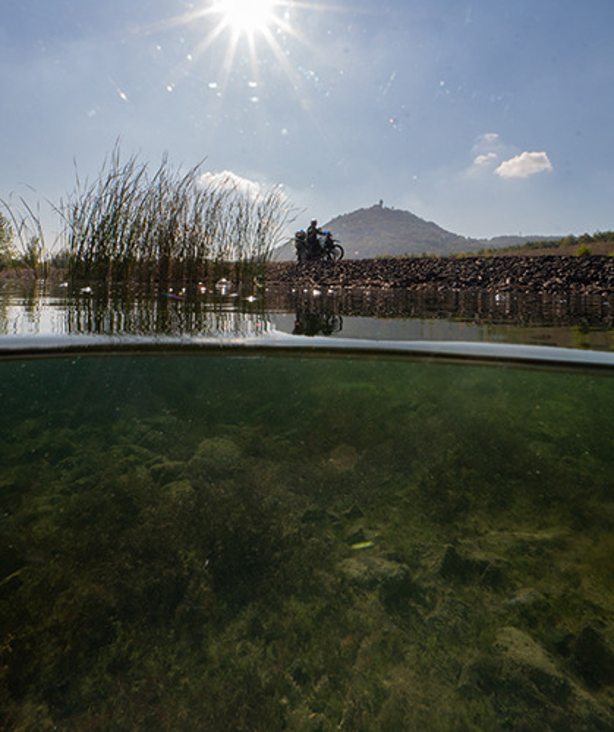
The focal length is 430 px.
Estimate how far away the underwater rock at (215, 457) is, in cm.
261.1
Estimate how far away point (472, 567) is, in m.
1.88
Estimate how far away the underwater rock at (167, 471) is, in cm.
252.0
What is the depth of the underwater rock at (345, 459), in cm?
272.3
